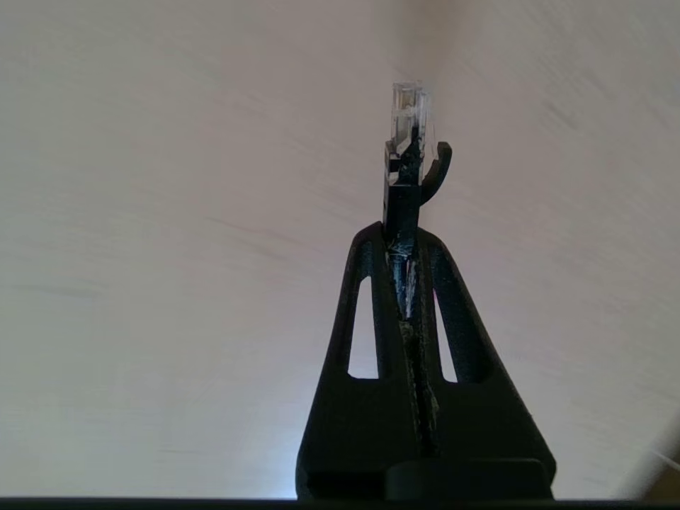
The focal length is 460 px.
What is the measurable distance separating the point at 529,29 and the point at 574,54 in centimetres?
1.5

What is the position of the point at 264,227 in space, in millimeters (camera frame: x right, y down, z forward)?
(-26, -10, 163)

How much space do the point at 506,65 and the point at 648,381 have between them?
0.437 feet

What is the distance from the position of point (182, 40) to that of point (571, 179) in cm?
12.6

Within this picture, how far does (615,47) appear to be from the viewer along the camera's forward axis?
0.411 feet

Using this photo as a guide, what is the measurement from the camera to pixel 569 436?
0.189 m

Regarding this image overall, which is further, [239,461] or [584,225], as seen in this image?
[239,461]

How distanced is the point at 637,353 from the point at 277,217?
14.2 cm

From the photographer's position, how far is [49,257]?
0.181 metres

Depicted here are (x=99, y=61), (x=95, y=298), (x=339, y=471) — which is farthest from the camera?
(x=95, y=298)

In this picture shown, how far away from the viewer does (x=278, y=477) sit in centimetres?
22.0

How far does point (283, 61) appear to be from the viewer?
0.453ft

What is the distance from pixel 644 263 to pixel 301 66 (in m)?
0.129

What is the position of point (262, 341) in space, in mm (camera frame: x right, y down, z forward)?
(-31, 34, 185)

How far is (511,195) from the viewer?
0.147m

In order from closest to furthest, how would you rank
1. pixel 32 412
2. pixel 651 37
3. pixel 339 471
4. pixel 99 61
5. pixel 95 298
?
pixel 339 471
pixel 651 37
pixel 99 61
pixel 95 298
pixel 32 412

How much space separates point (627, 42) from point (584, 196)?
0.147 ft

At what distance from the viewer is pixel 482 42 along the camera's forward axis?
0.128m

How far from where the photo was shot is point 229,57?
13.9 centimetres

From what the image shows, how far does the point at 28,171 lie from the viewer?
166mm

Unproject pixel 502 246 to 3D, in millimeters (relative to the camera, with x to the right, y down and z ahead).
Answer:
(55, -3, 155)

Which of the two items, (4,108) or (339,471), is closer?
(339,471)

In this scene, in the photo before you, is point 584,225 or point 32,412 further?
point 32,412
